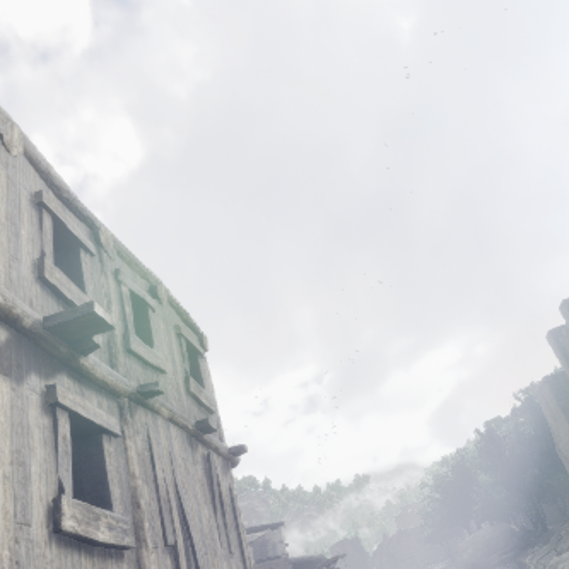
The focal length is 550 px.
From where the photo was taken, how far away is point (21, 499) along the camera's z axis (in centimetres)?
513

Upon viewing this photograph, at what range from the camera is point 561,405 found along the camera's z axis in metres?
39.1

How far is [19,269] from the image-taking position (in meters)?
6.44

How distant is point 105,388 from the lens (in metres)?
7.39

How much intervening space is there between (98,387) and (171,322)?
395 centimetres

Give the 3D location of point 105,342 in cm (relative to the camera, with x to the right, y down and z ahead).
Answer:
(-232, 71, 800)

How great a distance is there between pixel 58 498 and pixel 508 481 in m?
56.5

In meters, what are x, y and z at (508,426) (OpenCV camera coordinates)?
(21.97, 13.51, 51.95)

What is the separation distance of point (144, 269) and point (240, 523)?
5021 mm

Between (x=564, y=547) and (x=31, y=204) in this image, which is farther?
(x=564, y=547)

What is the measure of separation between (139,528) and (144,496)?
48 cm

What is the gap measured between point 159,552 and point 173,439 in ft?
6.47

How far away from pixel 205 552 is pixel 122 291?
161 inches

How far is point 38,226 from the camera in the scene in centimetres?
729

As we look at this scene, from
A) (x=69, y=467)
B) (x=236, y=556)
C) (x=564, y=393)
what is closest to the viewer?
(x=69, y=467)

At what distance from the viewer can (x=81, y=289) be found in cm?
787

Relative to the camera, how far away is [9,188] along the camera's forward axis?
6.88m

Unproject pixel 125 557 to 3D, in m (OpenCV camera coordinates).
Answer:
(-1.58, 2.82, 6.49)

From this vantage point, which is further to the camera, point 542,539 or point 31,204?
point 542,539

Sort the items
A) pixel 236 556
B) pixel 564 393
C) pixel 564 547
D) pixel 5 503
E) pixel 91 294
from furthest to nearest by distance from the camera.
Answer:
pixel 564 547
pixel 564 393
pixel 236 556
pixel 91 294
pixel 5 503

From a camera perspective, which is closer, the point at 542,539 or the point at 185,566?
the point at 185,566

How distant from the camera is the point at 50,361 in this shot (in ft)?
21.1

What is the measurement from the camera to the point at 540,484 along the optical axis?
56.3m
